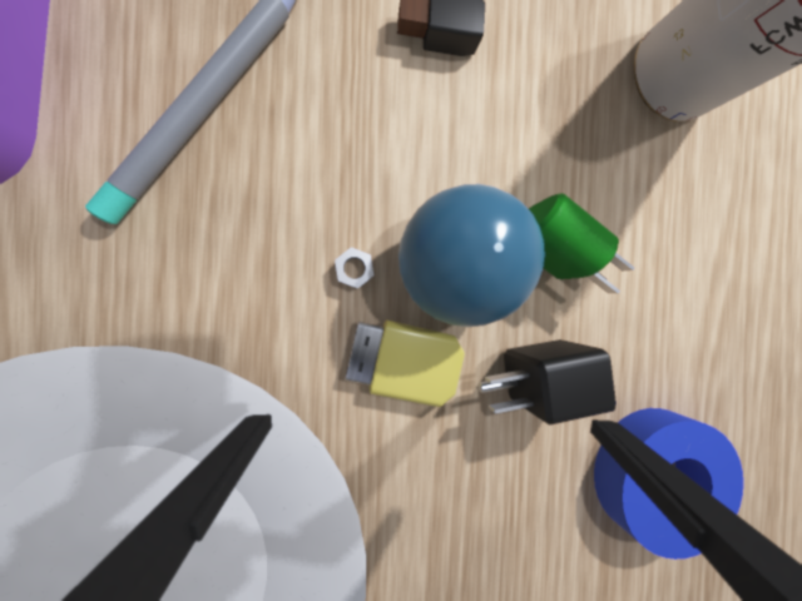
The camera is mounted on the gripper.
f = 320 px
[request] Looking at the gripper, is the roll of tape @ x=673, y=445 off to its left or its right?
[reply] right
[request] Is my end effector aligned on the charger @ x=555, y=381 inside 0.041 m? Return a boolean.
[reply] false
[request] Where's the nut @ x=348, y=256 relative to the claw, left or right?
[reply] left
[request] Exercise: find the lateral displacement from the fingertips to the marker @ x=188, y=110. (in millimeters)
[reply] left: 96 mm
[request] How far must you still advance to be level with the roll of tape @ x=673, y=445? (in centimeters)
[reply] 5.3 cm
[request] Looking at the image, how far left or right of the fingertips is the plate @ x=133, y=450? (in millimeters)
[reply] left: 123 mm
